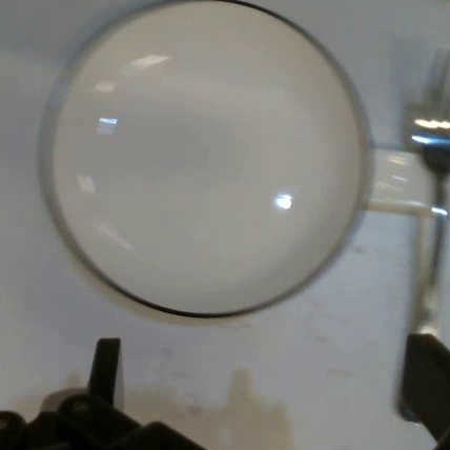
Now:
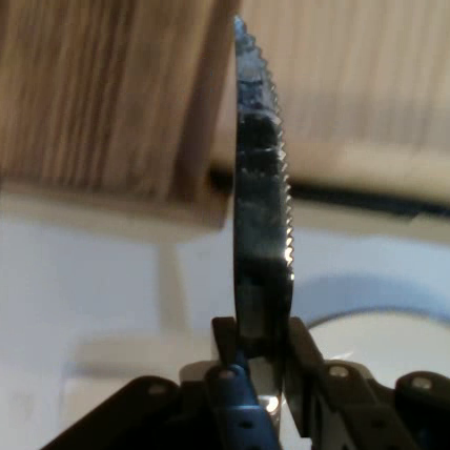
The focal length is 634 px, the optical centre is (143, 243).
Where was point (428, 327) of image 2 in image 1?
[253, 41]
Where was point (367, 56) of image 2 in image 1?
out of view
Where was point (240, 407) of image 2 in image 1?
on the gripper
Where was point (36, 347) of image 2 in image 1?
out of view
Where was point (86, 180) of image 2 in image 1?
out of view
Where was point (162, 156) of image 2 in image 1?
out of view
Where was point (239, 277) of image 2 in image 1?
moved
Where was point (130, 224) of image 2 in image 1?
out of view
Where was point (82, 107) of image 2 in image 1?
out of view
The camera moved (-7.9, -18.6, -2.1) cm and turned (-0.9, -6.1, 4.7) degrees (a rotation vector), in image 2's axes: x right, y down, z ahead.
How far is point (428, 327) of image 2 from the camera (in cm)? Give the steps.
In image 1: (253, 41)
Lens distortion: small
Corrected for the turn = (253, 41) rotated by (0.9, 6.1, -4.7) degrees = (307, 14)
Parallax in y = 14 - 327 = -313 px
Pixels from centre = 14 - 243 = -229 px
Depth = (focal length × move down - pixels from centre × move ahead) / parallax = (634 × (-18.6) - (-229) × (-2.1)) / (-313) = (-11792.4 - 480.9) / (-313) = -12273.3 / (-313) = 39.2 cm
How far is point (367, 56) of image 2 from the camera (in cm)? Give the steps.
In image 1: out of view, so can't triangulate
Depth by eye ≈ 40.9 cm
